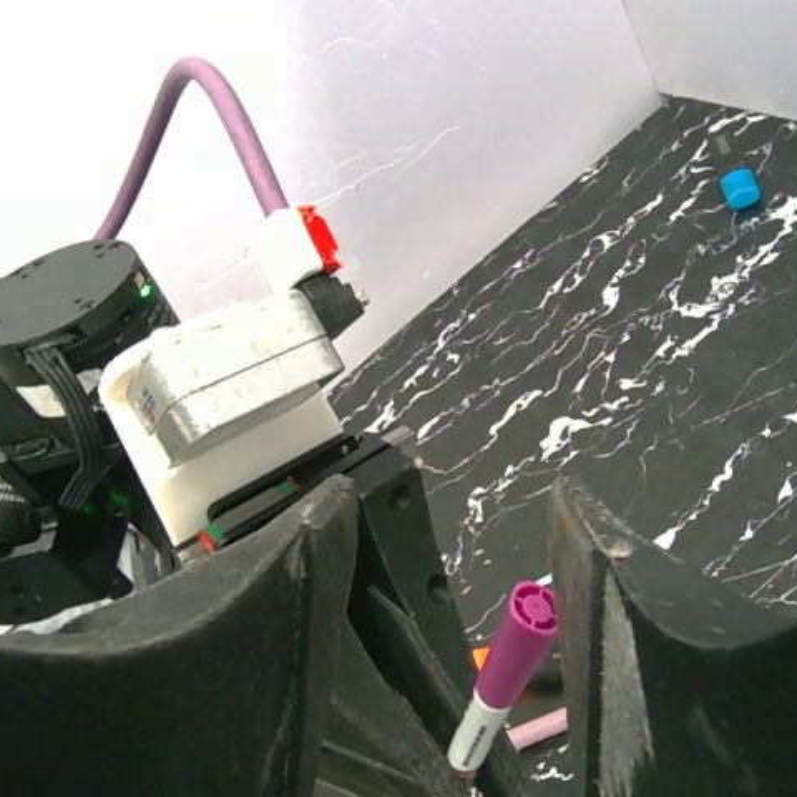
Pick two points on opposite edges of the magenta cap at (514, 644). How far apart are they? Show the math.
True size ≈ 1.1 cm
Opposite edges: (495, 637), (546, 657)
Size in the image = √((546 − 495)² + (657 − 637)²) = 55 px
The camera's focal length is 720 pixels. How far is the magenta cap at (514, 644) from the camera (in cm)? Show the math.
Distance from the camera = focal length × true size ÷ size in the image = 720 × 1.1 ÷ 55 = 14.4 cm
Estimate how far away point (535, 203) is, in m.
0.746
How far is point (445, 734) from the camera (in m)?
0.213
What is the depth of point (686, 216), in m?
0.618
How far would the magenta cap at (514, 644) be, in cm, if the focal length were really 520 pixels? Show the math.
Distance from the camera = focal length × true size ÷ size in the image = 520 × 1.1 ÷ 55 = 10.4 cm
